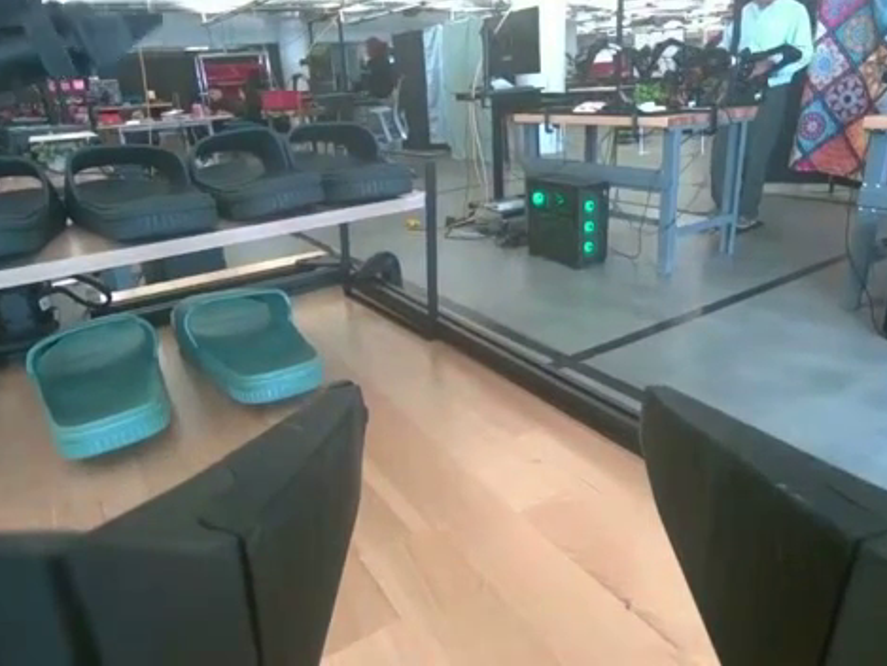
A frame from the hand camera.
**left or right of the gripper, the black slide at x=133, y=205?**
left

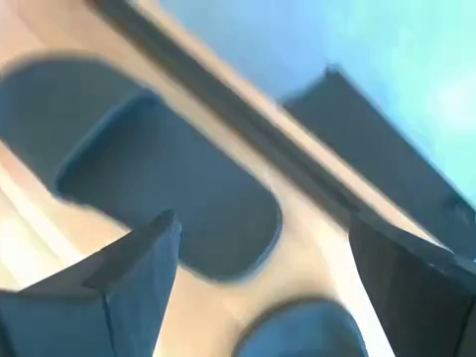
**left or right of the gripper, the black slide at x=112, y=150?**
left

